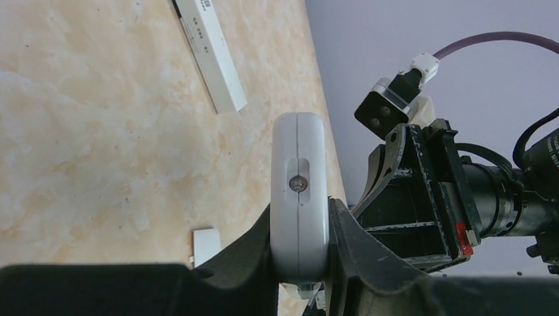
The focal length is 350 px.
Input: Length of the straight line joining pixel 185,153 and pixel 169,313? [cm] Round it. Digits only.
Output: 30
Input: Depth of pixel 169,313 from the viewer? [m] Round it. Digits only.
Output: 0.03
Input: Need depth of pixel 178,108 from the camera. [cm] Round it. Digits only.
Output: 32
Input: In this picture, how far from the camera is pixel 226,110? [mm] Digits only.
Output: 374
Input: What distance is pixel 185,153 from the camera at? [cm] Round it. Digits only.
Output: 32
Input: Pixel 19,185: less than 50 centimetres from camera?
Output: yes
